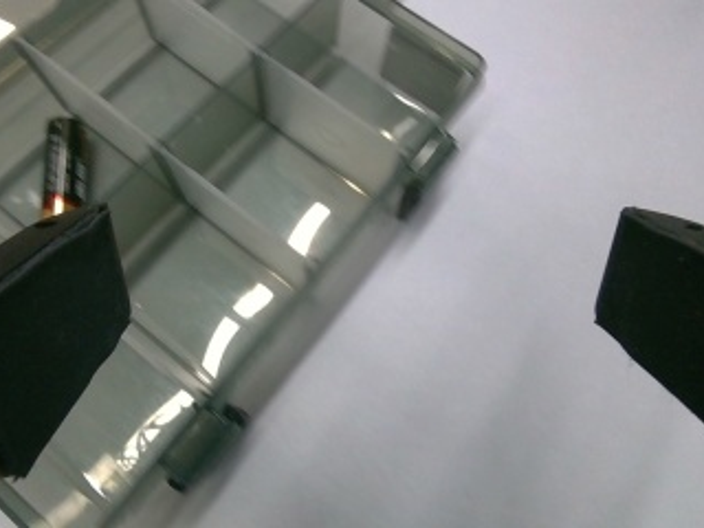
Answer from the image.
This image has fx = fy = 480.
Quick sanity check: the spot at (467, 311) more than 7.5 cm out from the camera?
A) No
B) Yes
B
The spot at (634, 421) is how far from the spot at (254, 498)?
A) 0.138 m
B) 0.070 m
A
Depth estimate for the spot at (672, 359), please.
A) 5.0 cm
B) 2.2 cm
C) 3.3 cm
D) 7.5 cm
D
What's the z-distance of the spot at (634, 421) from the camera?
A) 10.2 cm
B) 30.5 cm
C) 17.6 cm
C
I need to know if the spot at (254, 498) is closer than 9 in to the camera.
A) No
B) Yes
B
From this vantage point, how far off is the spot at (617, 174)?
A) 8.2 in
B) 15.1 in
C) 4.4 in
A
